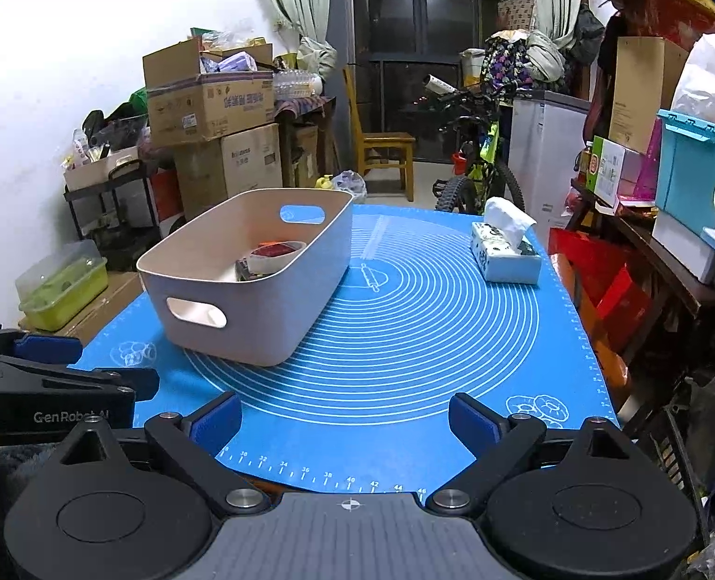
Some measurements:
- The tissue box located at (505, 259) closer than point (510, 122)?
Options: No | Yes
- Yes
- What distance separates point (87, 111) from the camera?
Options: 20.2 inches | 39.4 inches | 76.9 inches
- 39.4 inches
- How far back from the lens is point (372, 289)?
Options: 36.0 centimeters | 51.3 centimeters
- 51.3 centimeters
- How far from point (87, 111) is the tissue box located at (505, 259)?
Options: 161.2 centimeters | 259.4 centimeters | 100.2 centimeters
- 161.2 centimeters
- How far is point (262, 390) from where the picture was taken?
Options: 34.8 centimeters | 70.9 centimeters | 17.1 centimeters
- 34.8 centimeters
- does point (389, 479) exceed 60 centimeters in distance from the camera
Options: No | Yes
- No
